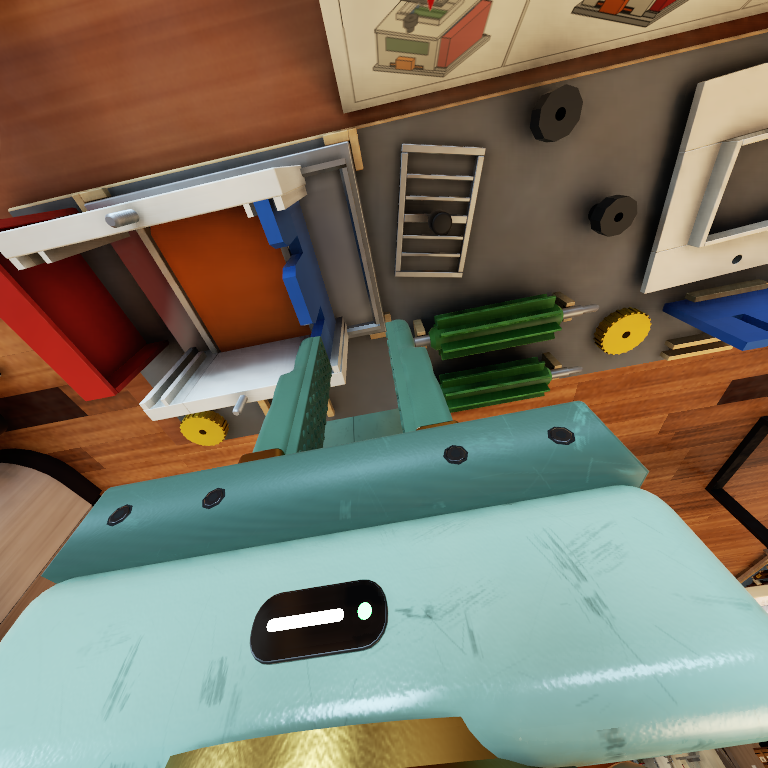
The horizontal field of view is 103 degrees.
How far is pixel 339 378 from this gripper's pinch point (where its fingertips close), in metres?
0.078

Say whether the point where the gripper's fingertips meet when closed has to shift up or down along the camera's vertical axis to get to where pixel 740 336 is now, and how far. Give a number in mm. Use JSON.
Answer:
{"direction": "up", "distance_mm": 21}

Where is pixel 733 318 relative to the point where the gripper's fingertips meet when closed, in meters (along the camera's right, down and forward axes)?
(0.326, -0.040, 0.120)

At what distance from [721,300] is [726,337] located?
0.068 meters

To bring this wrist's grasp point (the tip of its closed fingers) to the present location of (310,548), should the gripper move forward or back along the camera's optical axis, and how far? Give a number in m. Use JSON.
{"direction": "back", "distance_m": 0.101}

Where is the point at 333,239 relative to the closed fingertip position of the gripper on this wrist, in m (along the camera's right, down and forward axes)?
(-0.028, -0.099, 0.095)

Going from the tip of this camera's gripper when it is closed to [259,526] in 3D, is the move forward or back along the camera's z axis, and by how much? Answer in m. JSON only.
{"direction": "back", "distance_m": 0.096}

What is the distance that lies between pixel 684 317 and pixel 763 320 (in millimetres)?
50

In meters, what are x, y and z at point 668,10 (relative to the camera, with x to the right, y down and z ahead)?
(0.173, -0.227, 0.183)

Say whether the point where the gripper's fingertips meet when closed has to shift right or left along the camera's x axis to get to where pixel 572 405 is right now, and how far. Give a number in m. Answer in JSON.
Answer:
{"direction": "right", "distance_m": 0.053}

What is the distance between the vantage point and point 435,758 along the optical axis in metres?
0.030

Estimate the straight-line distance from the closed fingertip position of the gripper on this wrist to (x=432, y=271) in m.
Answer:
0.157

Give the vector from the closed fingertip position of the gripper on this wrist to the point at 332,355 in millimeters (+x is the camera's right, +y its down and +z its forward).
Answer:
(-26, -3, 80)

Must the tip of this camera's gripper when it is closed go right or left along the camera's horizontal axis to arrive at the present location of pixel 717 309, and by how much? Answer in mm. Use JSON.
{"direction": "right", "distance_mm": 328}

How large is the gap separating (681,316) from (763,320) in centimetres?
5.2

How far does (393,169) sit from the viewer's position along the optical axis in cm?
22.9

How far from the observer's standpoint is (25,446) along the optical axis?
1.309m

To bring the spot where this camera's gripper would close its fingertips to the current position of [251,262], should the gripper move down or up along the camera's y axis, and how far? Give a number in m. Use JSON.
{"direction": "up", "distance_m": 0.079}

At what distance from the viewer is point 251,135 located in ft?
0.726

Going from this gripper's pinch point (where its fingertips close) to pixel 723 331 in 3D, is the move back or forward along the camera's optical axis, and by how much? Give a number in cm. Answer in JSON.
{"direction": "forward", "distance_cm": 10.9}
